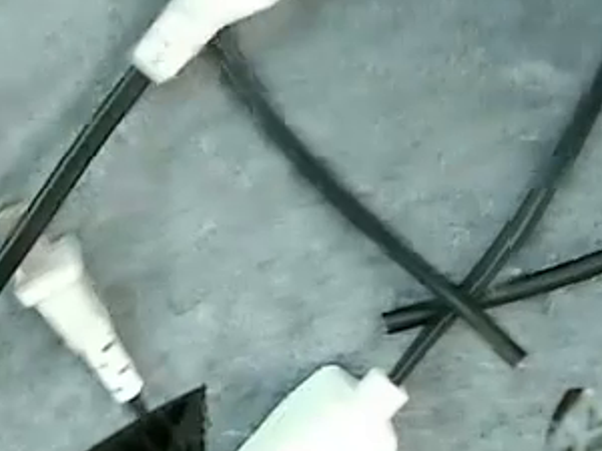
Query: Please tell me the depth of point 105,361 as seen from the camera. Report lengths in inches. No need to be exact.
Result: 8 inches
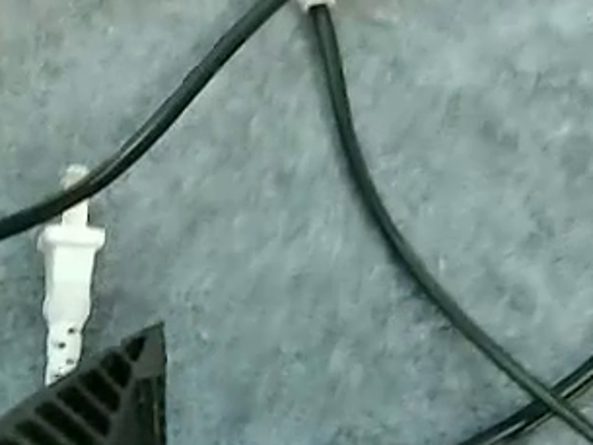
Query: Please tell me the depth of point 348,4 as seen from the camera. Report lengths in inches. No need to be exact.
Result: 9 inches
